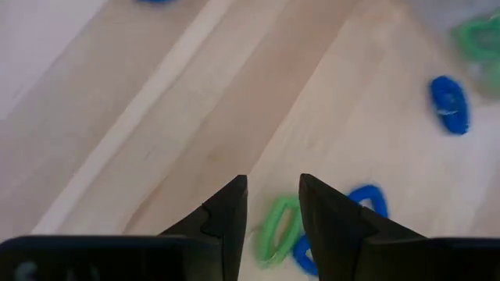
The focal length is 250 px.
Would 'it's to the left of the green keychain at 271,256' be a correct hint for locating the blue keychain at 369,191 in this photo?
no
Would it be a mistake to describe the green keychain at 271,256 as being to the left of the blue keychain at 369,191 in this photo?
no
